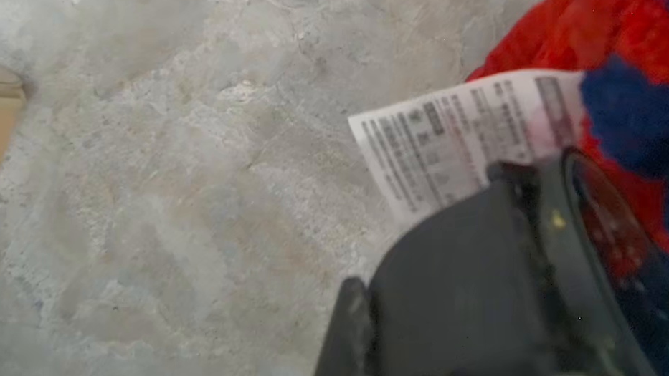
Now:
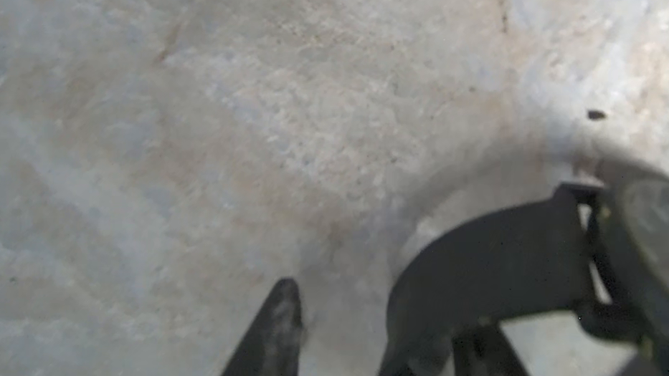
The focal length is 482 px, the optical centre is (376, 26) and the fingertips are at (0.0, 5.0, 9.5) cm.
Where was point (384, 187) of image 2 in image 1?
[355, 250]
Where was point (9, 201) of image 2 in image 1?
[132, 250]
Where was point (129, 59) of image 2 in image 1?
[230, 166]
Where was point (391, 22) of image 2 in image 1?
[368, 157]
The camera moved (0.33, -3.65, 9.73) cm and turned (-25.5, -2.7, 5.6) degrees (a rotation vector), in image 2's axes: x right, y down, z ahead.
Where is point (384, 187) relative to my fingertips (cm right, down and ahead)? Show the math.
In image 1: (355, 250)
Lens distortion: small, but non-square pixels can throw off triangulation
Depth: about 9.4 cm
Right of the camera = (x - centre x) * depth / focal length = (384 - 376) * 9.4 / 482 = 0.2 cm
Down from the camera = (y - centre y) * depth / focal length = (187 - 26) * 9.4 / 482 = 3.1 cm
Offset = (right, down, depth) - fingertips = (0.2, 3.1, 9.4) - (0.0, 5.0, 9.5) = (0.2, -1.9, -0.1) cm
Is that point where the fingertips would close? no
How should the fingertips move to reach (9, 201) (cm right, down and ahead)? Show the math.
In image 1: (132, 250)
Lens distortion: small
With the camera's turn undone = (132, 250) rotated by (25.5, 2.7, -5.6) degrees = (193, 38)
Disparity in x = 193 - 9 = 184 px
Pixels from centre = 193 - 376 = -183 px
Depth = (focal length * move right - pixels from centre * move ahead) / disparity = (482 * 0.33 - (-183) * 9.73) / 184 = (159.06 - (-1780.59)) / 184 = 1939.65 / 184 = 10.5 cm
Right of the camera: about -8.0 cm
Down from the camera: about 3.6 cm
Offset = (right, down, depth) - fingertips = (-8.0, 3.6, 10.5) - (0.0, 5.0, 9.5) = (-8.0, -1.4, 1.0) cm
Is that point where the fingertips would close? no
